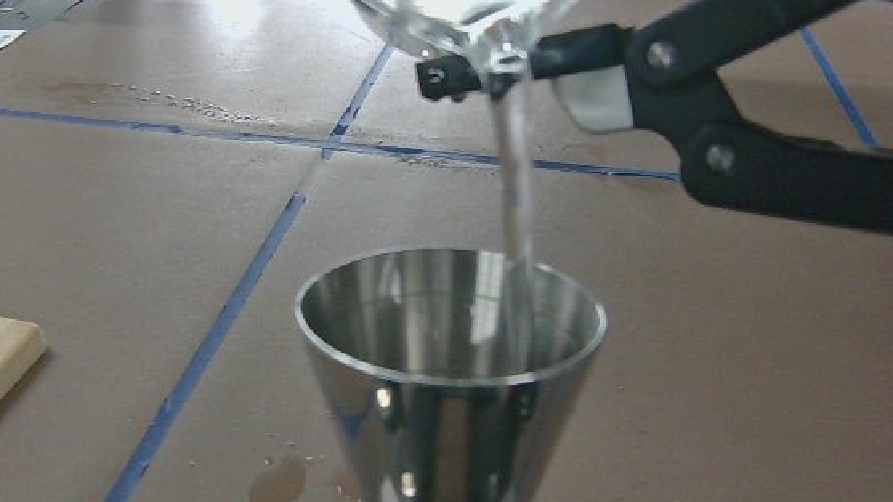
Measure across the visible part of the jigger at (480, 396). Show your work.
Actual span ≈ 6.2 cm
Edges: (326, 396), (574, 396)
Span in pixels = 574 − 326 = 248 px
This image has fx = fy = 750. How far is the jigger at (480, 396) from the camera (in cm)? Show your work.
Depth = focal length × actual span ÷ span in pixels = 750 × 6.2 ÷ 248 = 18.8 cm
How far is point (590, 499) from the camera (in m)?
0.319
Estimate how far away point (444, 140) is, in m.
0.586
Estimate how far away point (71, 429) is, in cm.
36.3
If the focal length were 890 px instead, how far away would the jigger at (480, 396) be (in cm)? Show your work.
Depth = focal length × actual span ÷ span in pixels = 890 × 6.2 ÷ 248 = 22.2 cm
